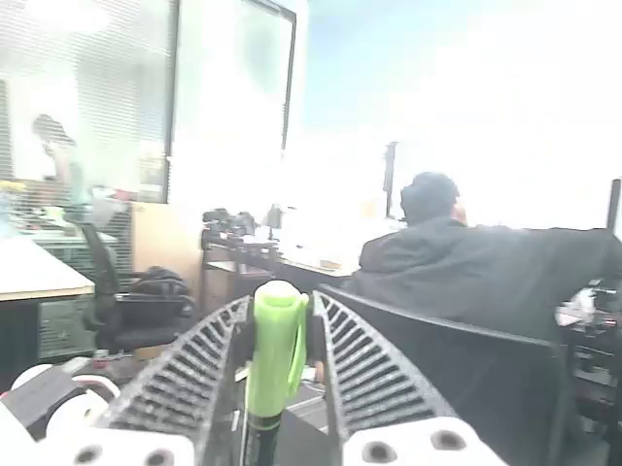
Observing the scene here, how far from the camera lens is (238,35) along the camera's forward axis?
2.941m

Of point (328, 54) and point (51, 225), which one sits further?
point (328, 54)

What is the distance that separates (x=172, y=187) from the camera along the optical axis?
9.128ft

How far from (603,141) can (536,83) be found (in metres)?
0.419

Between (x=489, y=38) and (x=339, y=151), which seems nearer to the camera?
(x=489, y=38)

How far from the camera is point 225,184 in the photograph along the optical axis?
302.9 cm

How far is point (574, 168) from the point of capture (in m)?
2.072

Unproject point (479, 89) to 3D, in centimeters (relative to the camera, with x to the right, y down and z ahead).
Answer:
(93.1, -74.5, 237.1)

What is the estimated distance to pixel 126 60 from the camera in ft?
8.275

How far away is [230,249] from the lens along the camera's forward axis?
7.872 ft

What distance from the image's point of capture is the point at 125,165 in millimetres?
2606

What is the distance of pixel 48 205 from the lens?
2.377 metres

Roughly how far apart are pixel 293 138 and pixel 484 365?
273.5 cm

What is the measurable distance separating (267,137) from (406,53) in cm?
110.3

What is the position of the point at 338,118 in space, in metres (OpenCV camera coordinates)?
(0.225, -0.750, 3.006)

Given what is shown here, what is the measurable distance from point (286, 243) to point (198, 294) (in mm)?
640

